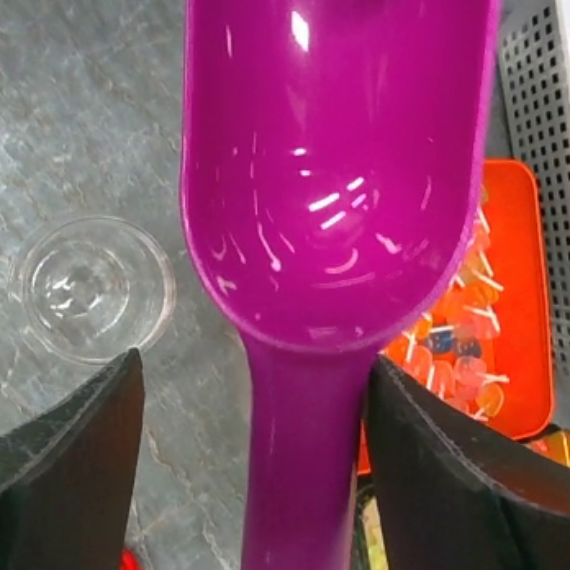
**Are you pointing at the magenta scoop at pixel (x=338, y=99) closely enough that the miss is under 0.035 m?
Options: No | Yes**
No

**Suppose you drive the end effector forward by 0.023 m. Would you still come up short of the magenta scoop at pixel (x=338, y=99)?
Options: No | Yes**
Yes

